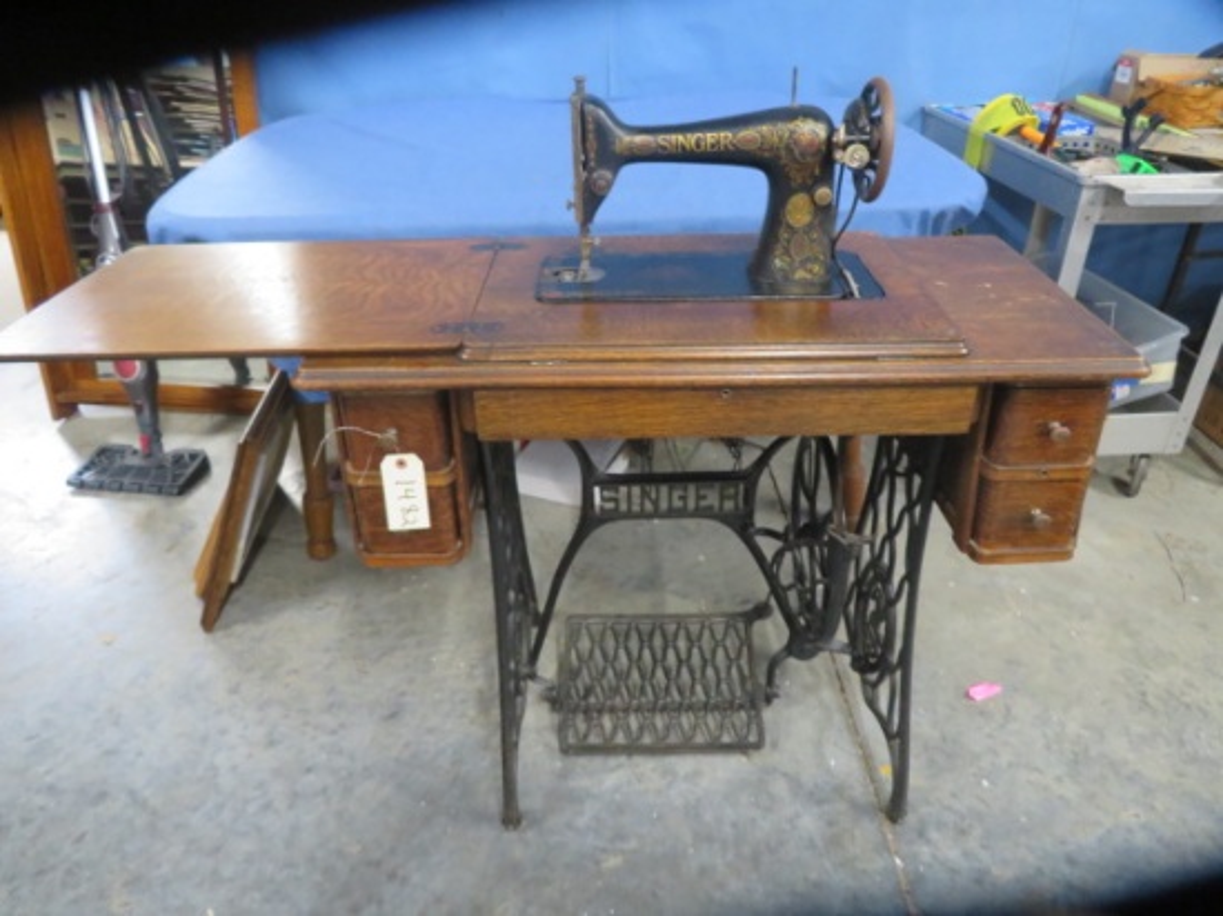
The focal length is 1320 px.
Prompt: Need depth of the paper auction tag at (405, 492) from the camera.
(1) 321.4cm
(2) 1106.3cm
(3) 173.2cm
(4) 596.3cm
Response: (3)

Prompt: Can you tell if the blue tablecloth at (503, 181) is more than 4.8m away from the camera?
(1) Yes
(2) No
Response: (2)

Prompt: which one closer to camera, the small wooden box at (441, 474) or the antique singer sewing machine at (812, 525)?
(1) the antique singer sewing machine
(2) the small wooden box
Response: (2)

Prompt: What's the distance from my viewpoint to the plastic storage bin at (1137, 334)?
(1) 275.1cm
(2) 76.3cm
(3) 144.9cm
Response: (1)

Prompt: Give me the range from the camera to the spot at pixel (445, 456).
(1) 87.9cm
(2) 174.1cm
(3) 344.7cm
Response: (2)

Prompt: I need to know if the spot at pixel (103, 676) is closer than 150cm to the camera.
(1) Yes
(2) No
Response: (2)

